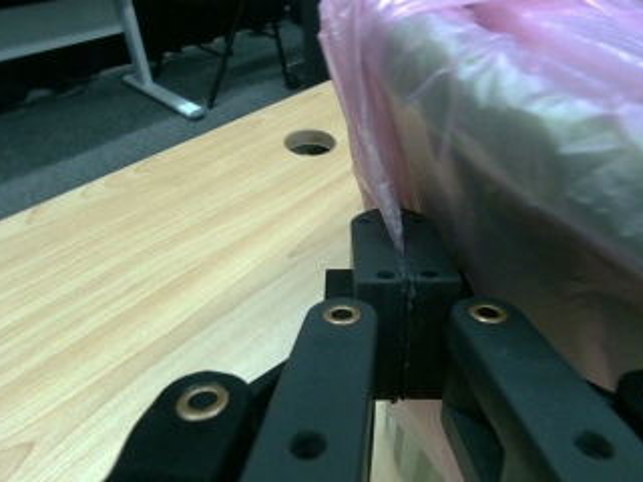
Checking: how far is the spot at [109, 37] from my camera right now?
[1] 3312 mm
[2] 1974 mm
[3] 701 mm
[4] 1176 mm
[2] 1974 mm
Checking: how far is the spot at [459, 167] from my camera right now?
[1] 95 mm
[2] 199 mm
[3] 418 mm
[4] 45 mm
[1] 95 mm
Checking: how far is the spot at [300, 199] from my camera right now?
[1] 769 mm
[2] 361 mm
[2] 361 mm
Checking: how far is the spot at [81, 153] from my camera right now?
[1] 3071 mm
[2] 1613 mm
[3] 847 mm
[2] 1613 mm
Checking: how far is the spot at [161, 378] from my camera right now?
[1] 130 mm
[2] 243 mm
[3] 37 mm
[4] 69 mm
[2] 243 mm
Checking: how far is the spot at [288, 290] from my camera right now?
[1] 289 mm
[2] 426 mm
[1] 289 mm
